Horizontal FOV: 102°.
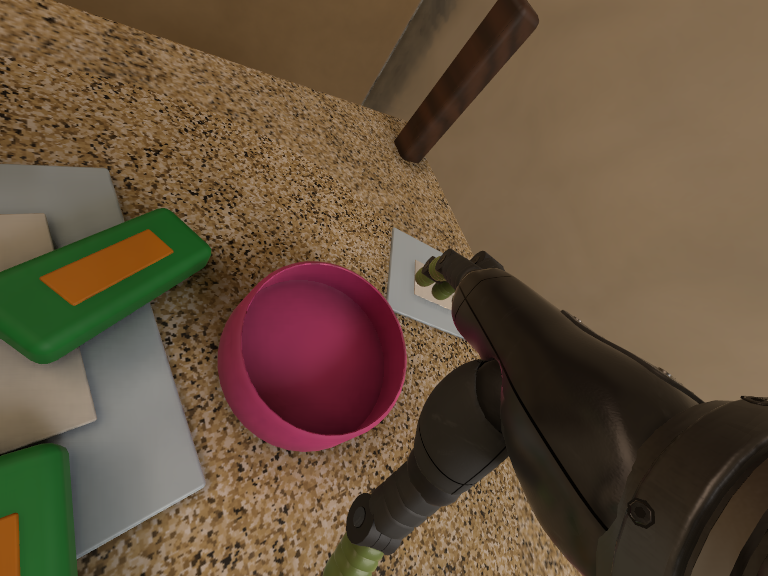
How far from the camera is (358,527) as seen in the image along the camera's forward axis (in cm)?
11.8

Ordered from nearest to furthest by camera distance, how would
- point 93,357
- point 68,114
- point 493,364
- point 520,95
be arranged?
point 493,364
point 93,357
point 68,114
point 520,95

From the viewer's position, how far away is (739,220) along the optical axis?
71.8cm

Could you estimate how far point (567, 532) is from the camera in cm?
6.3

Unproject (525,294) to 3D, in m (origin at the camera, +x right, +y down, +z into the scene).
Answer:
(0.050, 0.002, 0.110)

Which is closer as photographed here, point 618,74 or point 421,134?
point 421,134

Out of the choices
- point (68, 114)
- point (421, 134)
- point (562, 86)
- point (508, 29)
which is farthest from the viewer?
point (562, 86)

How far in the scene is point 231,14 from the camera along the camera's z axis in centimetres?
99.5

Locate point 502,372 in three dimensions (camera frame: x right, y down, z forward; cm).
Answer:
(3.4, 2.4, 8.8)

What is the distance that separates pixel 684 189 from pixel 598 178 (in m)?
0.199

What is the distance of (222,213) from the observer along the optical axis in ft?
1.057

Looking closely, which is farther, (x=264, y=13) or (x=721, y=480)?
(x=264, y=13)

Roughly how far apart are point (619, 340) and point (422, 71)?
4.336 feet

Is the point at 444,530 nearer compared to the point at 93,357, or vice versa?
the point at 93,357

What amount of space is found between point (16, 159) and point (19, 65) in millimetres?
107

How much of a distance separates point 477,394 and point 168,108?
0.429 m

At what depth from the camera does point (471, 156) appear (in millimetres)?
1235

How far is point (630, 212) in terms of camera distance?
86.9cm

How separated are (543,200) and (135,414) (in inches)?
45.48

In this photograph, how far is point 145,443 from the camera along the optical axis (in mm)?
210

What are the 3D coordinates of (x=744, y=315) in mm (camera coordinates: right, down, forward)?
(844, 64, 726)

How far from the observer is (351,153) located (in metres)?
0.490

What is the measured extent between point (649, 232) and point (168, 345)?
3.579 feet
